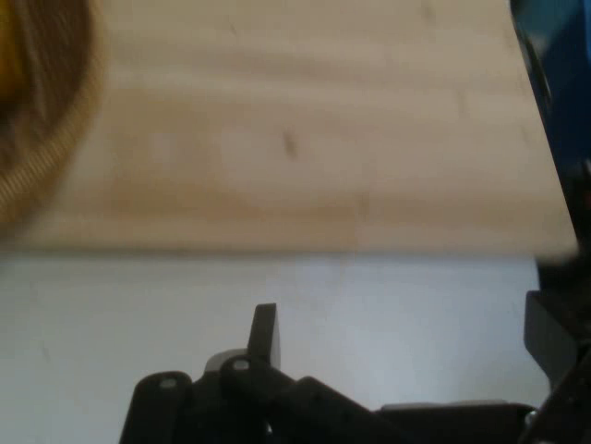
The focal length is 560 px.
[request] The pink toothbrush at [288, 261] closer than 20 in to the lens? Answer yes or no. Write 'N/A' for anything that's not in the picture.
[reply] N/A
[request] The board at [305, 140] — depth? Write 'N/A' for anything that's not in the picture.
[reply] Around 16.9 in
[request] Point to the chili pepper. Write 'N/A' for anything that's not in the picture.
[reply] N/A
